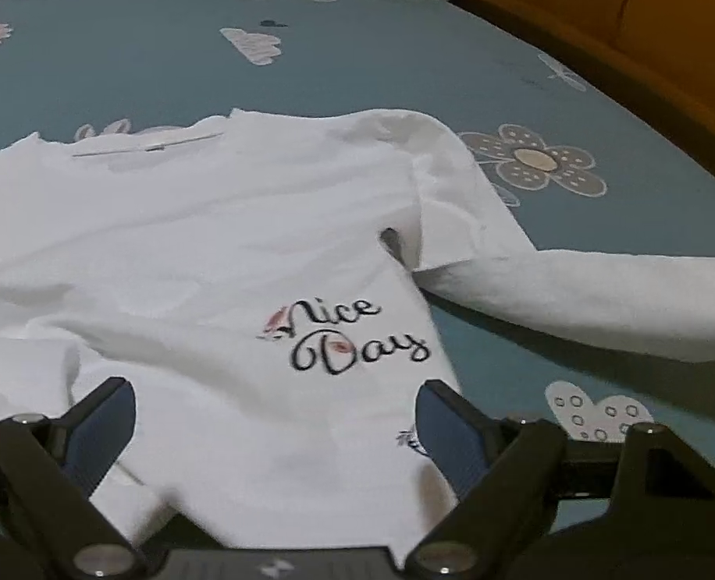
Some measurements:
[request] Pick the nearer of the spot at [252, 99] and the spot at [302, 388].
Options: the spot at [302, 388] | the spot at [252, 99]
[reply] the spot at [302, 388]
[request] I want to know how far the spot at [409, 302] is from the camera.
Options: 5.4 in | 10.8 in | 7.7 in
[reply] 10.8 in
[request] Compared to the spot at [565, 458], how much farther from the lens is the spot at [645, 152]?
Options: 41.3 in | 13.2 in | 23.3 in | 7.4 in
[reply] 23.3 in
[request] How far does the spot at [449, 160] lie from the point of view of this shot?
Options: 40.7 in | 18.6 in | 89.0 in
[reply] 18.6 in
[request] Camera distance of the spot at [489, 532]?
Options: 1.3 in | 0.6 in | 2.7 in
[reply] 2.7 in
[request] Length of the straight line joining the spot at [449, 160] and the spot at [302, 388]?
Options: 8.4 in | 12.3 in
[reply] 12.3 in
